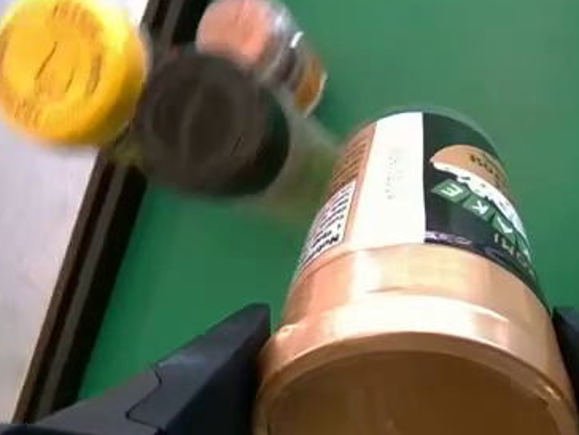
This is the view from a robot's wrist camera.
| shallower of the surface at (485, 129) and the surface at (212, 410) | The surface at (212, 410). |
| camera range to the tan-lidded spice jar at (404, 271) | 3.5 inches. |
| more distant of the surface at (170, 346) / the surface at (202, 364) | The surface at (170, 346). |
| camera depth of the surface at (164, 86) | 6.2 inches. |
| estimated 3D distance, the tan-lidded spice jar at (404, 271) to the surface at (164, 86) | 3.9 inches. |
